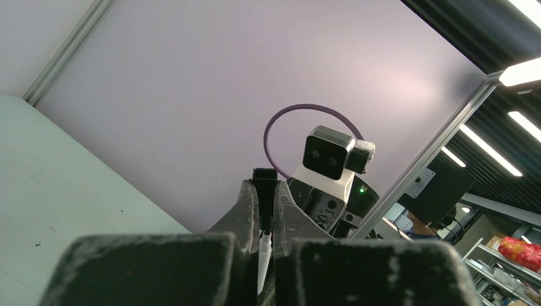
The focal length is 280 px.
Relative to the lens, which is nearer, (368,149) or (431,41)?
(368,149)

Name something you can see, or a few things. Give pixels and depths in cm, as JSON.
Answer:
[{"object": "small black pen cap", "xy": [264, 173], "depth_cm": 14.1}]

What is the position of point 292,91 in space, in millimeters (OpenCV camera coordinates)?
(60, -187, 827)

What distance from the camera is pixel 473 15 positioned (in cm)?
188.3

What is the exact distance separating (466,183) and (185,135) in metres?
0.918

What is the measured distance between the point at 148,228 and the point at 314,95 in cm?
58.3

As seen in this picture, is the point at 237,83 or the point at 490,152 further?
the point at 490,152

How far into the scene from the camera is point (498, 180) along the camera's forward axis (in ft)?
12.203

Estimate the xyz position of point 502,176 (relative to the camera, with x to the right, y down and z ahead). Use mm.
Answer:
(3039, 298, 3588)

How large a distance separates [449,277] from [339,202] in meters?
0.208

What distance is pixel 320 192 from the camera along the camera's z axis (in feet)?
0.800

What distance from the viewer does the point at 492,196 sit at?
166.43 inches

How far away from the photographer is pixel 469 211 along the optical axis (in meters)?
4.484

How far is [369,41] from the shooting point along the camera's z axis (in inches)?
32.15

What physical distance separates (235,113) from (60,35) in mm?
532

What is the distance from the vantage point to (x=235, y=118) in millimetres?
831

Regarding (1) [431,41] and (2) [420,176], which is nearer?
(1) [431,41]

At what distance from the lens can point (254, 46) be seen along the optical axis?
81.7 centimetres
